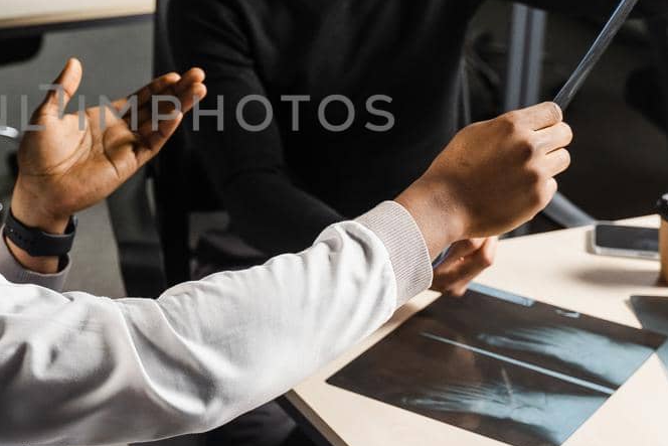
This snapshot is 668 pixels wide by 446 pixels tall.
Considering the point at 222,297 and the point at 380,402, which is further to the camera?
the point at 380,402

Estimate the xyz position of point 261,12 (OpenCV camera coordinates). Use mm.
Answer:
(-94, -272, 1931)

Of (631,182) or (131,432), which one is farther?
(631,182)

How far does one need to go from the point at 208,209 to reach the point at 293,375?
3.42 feet

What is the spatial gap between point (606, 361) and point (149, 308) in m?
0.59

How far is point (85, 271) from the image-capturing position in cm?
303

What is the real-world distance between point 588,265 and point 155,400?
78 centimetres

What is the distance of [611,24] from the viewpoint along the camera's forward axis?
58.1 inches

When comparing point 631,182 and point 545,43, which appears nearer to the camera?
point 631,182

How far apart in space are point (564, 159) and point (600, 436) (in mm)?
305

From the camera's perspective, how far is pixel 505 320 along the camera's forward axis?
1556mm

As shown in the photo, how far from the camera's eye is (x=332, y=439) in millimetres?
1357

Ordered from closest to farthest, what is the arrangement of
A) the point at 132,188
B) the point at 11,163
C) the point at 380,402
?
1. the point at 380,402
2. the point at 132,188
3. the point at 11,163

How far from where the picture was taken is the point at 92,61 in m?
4.10

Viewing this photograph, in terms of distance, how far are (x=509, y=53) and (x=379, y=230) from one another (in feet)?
5.89

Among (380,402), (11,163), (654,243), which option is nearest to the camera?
(380,402)

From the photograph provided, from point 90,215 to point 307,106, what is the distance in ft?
4.84

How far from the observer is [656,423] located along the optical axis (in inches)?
54.9

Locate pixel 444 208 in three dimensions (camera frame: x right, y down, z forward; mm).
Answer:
(83, -11, 1155)

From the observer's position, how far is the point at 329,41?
196 centimetres

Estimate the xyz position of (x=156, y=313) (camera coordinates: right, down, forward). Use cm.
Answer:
(-12, 6, 104)

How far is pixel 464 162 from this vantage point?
1.17m

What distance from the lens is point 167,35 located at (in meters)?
2.02
